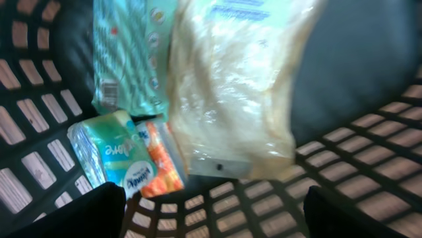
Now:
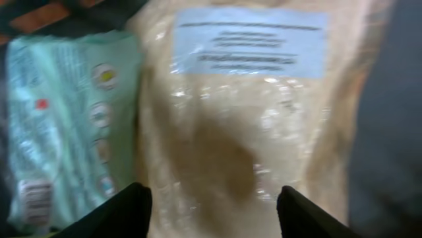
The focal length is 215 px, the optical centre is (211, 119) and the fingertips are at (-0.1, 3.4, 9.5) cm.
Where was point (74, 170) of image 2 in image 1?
[133, 74]
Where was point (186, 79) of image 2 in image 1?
[204, 21]
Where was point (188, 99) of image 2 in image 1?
[204, 34]
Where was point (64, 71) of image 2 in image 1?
[133, 10]
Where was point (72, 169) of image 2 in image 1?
[132, 74]
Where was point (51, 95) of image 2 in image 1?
[120, 25]
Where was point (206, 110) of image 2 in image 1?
[214, 42]
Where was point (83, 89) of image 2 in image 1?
[144, 22]
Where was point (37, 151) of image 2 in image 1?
[111, 60]
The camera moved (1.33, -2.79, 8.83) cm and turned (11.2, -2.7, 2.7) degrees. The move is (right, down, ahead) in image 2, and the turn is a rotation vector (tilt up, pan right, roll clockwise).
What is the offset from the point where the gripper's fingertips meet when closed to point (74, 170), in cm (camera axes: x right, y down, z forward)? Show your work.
Match in image 1: (133, 74)
Lens distortion: small
With the camera's turn undone = (133, 74) rotated by (-11.2, 2.7, -2.7) degrees = (145, 120)
Shift in x = 145 − 74 = 71 px
Pixels from centre = 145 − 211 = -66 px
Depth = (focal length × move right − pixels from centre × move ahead) ÷ shift = (215 × 1.33 − (-66) × 8.83) ÷ 71 = (285.95 − (-582.78)) ÷ 71 = 868.73 ÷ 71 = 12.2 cm
Right of the camera = (x − centre x) × depth ÷ focal length = (74 − 211) × 12.2 ÷ 215 = -7.8 cm
Down from the camera = (y − centre y) × depth ÷ focal length = (170 − 119) × 12.2 ÷ 215 = 2.9 cm
From the fingertips = (right, down, depth) − fingertips = (-7.8, 2.9, 12.2) − (-0.1, 3.4, 9.5) = (-7.7, -0.5, 2.7) cm
Between the fingers? no
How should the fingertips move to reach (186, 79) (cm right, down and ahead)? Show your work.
Match in image 1: (204, 21)
Lens distortion: small
With the camera's turn undone = (204, 21) rotated by (-11.2, 2.7, -2.7) degrees = (211, 68)
Shift in x = 211 − 186 = 25 px
Pixels from centre = 211 − 211 = 0 px
Depth = (focal length × move right − pixels from centre × move ahead) ÷ shift = (215 × 1.33 − 0 × 8.83) ÷ 25 = (285.95 − 0) ÷ 25 = 285.95 ÷ 25 = 11.4 cm
Right of the camera = (x − centre x) × depth ÷ focal length = (186 − 211) × 11.4 ÷ 215 = -1.3 cm
Down from the camera = (y − centre y) × depth ÷ focal length = (79 − 119) × 11.4 ÷ 215 = -2.1 cm
From the fingertips = (right, down, depth) − fingertips = (-1.3, -2.1, 11.4) − (-0.1, 3.4, 9.5) = (-1.2, -5.5, 1.9) cm
Between the fingers? no
